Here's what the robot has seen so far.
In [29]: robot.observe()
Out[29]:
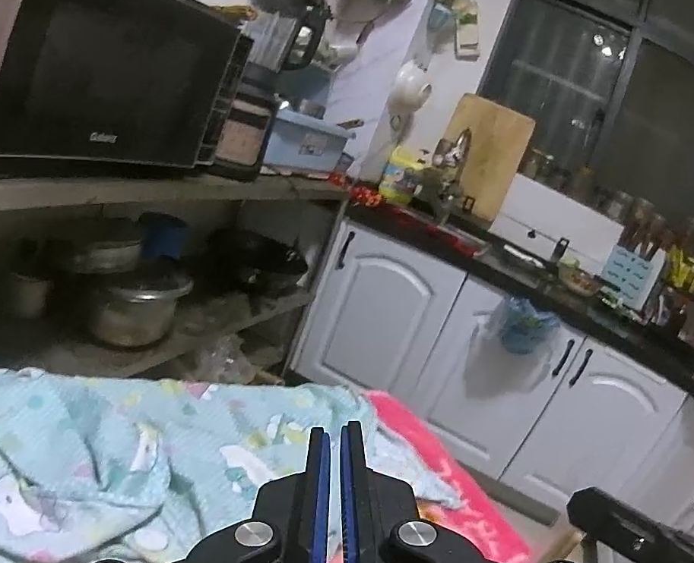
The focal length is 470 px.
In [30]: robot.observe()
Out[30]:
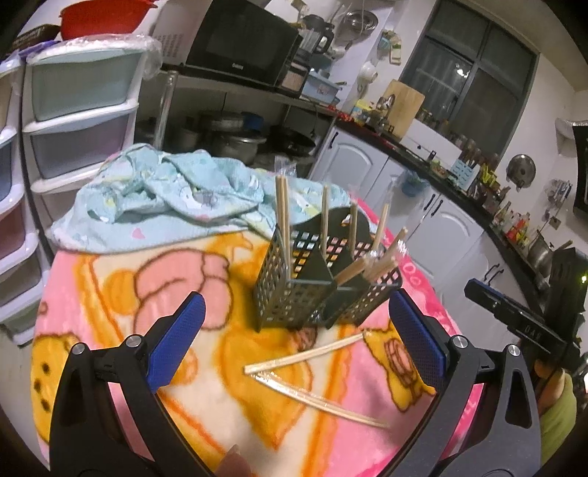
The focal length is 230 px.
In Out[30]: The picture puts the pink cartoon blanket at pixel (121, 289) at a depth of 8.8 inches.
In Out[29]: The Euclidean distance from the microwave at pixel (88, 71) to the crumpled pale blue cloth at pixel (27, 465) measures 18.6 inches.
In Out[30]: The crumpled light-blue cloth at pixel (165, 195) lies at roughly 13.4 inches from the camera.
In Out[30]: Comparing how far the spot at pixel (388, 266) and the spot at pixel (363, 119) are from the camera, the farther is the spot at pixel (363, 119).
